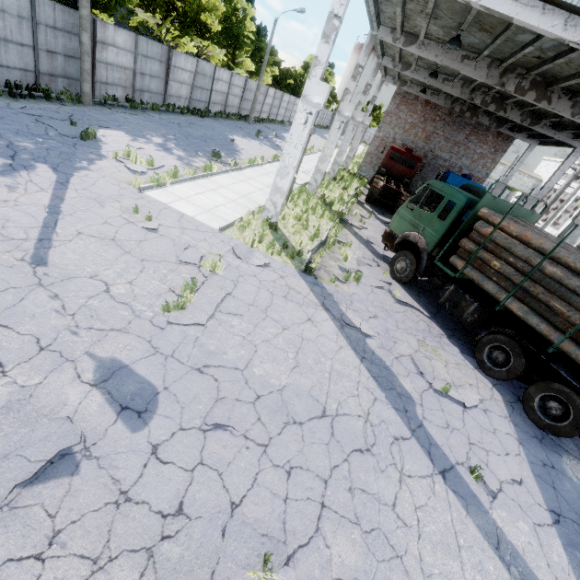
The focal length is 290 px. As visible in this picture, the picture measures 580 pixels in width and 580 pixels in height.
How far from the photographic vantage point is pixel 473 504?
4.98 metres

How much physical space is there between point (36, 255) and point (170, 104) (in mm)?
21243

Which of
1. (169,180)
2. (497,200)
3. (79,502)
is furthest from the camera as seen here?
(169,180)

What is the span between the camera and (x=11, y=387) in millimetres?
3897

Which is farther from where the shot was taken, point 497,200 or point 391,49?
point 391,49

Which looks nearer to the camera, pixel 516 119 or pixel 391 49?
pixel 391 49

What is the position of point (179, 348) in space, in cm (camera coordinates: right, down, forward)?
(-202, 107, 535)

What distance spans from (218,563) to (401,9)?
50.2 ft

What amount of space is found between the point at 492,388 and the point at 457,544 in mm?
4783

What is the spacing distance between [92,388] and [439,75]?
76.4 ft

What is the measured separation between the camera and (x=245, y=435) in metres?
4.51

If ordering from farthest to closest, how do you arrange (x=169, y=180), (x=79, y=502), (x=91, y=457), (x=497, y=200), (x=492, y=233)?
(x=169, y=180), (x=497, y=200), (x=492, y=233), (x=91, y=457), (x=79, y=502)

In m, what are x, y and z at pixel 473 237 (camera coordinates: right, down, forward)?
(5.49, -1.58, 8.85)

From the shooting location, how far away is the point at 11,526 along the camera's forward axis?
293 centimetres

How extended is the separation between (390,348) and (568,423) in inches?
164

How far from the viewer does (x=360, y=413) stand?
5662 millimetres

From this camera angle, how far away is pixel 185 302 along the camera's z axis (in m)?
6.00

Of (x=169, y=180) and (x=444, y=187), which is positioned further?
(x=169, y=180)

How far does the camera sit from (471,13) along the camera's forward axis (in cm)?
883

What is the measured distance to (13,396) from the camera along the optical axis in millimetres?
3821

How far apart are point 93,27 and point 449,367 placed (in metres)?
22.0

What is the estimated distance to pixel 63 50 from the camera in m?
14.2

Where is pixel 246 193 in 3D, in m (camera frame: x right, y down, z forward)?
(-1.99, -4.36, 13.37)
